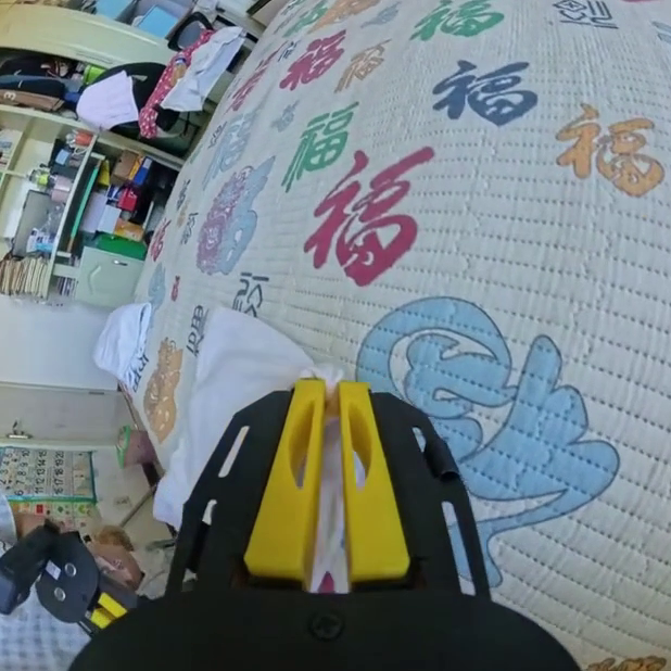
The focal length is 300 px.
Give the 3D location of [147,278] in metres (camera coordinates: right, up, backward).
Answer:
(-0.518, 0.176, -0.756)

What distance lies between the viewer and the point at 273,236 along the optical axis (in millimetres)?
330

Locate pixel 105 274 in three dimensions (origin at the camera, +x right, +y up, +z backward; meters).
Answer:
(-1.754, 0.545, -1.969)

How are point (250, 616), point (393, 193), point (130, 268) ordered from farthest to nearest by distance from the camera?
point (130, 268) → point (393, 193) → point (250, 616)

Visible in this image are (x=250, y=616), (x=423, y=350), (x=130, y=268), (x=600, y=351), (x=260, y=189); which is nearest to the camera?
(x=250, y=616)

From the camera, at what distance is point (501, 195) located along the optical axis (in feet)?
0.56

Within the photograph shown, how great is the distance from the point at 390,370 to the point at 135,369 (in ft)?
2.20

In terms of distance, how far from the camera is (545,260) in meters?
0.14

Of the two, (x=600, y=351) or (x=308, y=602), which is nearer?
(x=308, y=602)

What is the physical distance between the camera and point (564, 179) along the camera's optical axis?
0.466ft

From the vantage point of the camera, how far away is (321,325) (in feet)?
0.81

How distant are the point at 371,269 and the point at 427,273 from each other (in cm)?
4.5

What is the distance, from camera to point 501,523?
0.417ft

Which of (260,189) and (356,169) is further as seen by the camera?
(260,189)

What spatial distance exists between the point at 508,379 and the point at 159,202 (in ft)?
9.77

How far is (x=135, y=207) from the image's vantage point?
2.22 m

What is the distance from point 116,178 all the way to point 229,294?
2.42m

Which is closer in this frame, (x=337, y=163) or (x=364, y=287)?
(x=364, y=287)

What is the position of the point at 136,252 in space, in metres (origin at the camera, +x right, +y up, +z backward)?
(-1.652, 0.758, -2.233)

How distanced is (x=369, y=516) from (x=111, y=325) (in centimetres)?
89.7

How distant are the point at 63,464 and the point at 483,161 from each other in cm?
261.5

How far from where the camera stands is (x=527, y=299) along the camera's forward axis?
14.8 cm

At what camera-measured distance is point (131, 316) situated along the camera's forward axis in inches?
25.18
